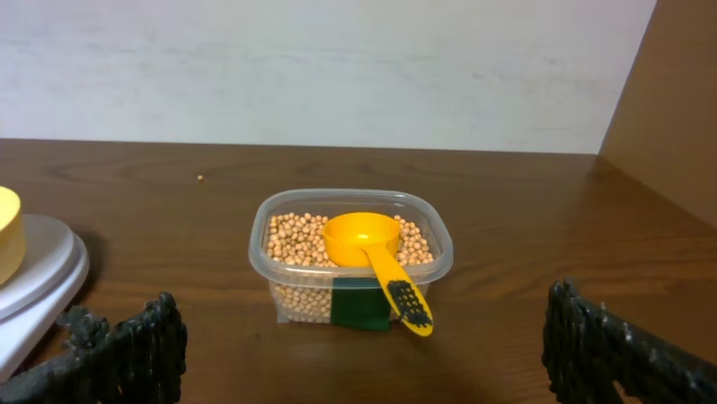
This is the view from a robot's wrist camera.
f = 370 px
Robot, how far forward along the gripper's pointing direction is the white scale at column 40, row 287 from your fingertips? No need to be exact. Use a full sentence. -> Along the gripper's pointing direction, the white scale lies ahead of the fingertips by 15 centimeters.
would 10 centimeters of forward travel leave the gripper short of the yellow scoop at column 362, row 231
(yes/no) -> yes
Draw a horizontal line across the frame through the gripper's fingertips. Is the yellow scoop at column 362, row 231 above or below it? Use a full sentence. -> The yellow scoop at column 362, row 231 appears above the gripper's fingertips in the frame.
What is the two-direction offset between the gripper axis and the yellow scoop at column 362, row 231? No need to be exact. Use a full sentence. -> It's 1 centimeter right and 8 centimeters down in the gripper's frame.
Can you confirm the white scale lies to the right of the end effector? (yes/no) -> no
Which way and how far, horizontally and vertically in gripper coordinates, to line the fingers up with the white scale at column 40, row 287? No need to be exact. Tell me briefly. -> You'd move 24 centimeters left and 10 centimeters down.
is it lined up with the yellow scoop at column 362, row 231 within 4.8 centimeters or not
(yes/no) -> no
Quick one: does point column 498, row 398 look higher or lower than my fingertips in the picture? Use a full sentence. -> Point column 498, row 398 is lower in the picture.
